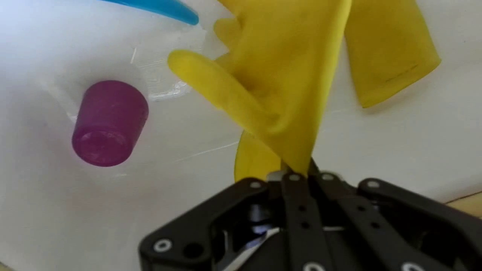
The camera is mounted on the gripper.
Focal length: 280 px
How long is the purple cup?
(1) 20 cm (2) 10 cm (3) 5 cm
2
